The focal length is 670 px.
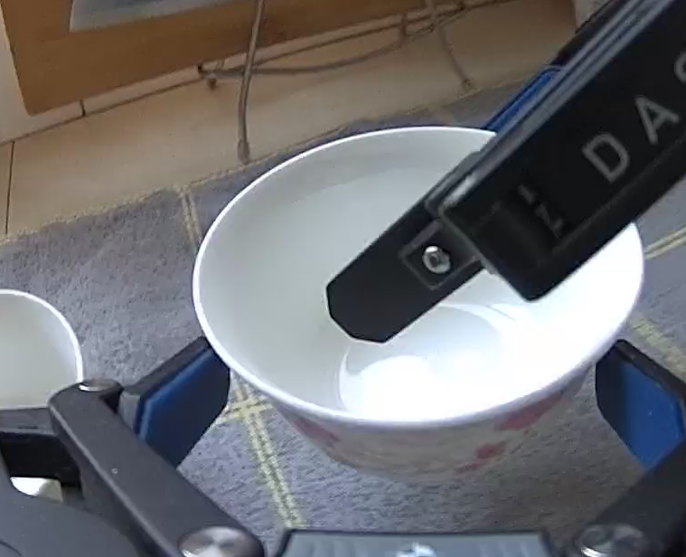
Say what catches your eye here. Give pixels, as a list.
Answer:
- pink-flowered white bowl (422,375)

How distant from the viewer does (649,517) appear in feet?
0.212

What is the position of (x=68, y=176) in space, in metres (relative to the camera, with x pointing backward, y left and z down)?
(-0.385, 0.168, -0.057)

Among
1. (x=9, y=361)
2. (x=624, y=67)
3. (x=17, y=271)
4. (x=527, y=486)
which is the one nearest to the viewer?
(x=624, y=67)

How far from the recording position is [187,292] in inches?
11.94

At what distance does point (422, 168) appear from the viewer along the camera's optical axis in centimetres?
19.0

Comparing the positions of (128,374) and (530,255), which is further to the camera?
(128,374)

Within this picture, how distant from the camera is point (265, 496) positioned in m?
0.225

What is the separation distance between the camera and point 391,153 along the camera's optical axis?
0.191 meters

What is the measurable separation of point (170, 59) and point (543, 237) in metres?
0.304

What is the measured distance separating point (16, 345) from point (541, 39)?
1.269 ft

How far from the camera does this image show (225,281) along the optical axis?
16.0 cm

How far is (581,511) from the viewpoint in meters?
0.205

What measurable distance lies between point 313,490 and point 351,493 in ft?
0.042

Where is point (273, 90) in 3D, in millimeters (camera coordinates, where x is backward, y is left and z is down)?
(-420, 46, -119)

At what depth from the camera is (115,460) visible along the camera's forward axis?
0.083 meters
